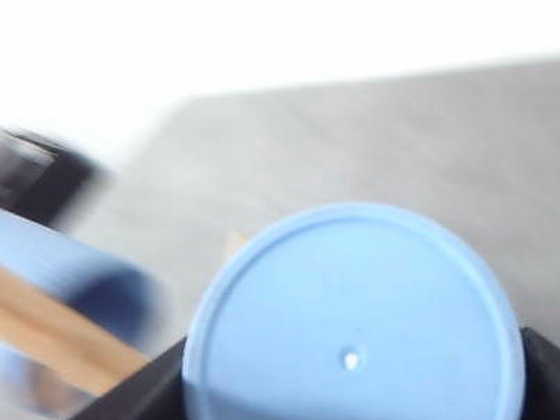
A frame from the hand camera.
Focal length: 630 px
**Any idea how far the spot at pixel [485, 220] is from the spot at pixel [86, 27], in inches?**
approximately 29.0 in

**Is the distance from the camera to the spot at pixel [349, 287] greater than the distance to the spot at pixel [225, 15]?**
no

**Verify: the spot at pixel [86, 27] has smaller depth from the camera than the spot at pixel [485, 220].**
no

**Need to know if the spot at pixel [159, 370] is further from the camera than the spot at pixel [412, 52].**
no

**Judge whether the spot at pixel [135, 77] lies more than 80 in away from the camera.**
no

**Measure how far the spot at pixel [225, 15] and the spot at pixel [412, 52] are from each other. (in inches)**
approximately 9.9 in

